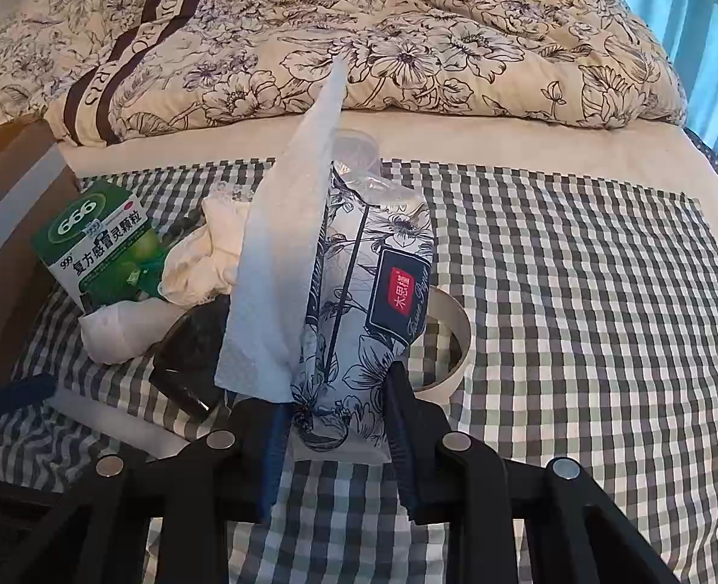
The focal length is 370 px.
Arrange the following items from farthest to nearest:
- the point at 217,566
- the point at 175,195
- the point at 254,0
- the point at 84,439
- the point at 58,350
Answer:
the point at 254,0 → the point at 175,195 → the point at 58,350 → the point at 84,439 → the point at 217,566

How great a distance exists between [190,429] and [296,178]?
19.0 centimetres

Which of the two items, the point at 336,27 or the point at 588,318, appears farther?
the point at 336,27

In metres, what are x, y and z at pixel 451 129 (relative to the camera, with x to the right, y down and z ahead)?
(0.114, -0.193, 0.407)

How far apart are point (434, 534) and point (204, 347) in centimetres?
17.5

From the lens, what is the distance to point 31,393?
6.59 inches

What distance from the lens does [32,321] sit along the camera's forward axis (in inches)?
10.14

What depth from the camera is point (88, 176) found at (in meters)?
0.416

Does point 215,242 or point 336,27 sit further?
point 336,27

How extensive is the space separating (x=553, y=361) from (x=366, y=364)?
18.0 centimetres

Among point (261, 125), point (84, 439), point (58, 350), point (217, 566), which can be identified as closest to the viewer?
point (217, 566)

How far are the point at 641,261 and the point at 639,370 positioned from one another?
0.117 meters

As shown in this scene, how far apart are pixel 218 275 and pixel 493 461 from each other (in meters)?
0.205

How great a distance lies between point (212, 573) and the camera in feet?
0.136

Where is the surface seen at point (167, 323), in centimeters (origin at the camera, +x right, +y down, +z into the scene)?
(-13.6, 2.4, 24.0)

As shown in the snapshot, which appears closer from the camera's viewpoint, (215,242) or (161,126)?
(215,242)

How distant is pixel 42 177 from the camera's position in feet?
0.828

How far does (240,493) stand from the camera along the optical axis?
6.5cm

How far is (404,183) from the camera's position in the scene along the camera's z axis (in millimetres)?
336

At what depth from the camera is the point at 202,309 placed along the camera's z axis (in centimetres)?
21.7

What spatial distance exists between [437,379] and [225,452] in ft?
0.572

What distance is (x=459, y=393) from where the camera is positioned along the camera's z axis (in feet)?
0.719

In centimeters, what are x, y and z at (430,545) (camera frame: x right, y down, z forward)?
(4.2, 14.1, 16.9)
